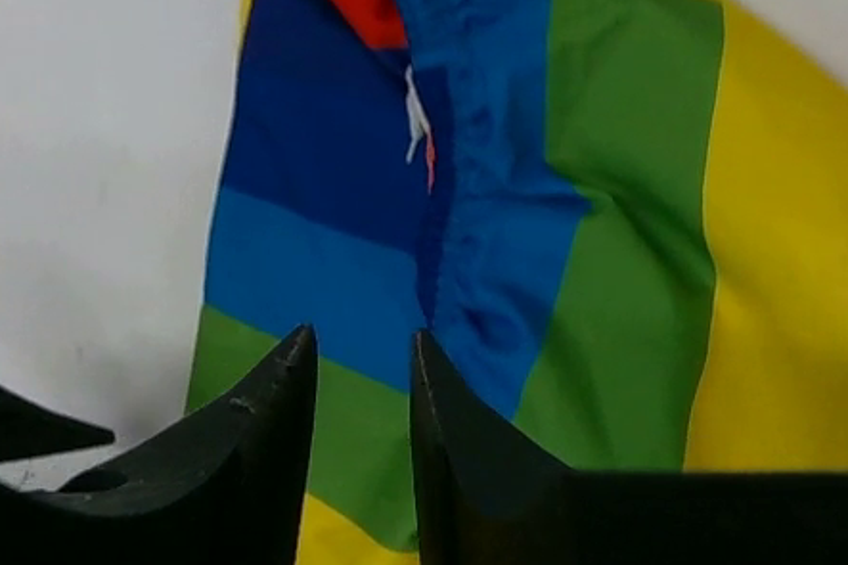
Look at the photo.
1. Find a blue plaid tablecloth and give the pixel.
I don't see any blue plaid tablecloth in this image.
